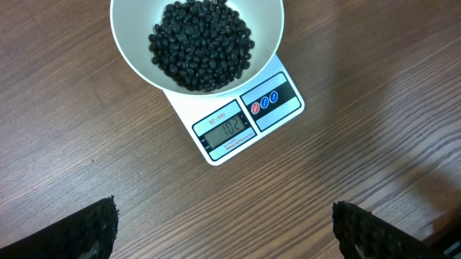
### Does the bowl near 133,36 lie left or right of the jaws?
Left

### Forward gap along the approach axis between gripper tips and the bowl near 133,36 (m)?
0.197 m

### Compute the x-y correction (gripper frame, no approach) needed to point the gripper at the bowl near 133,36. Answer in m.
Left 0.104 m, up 0.053 m

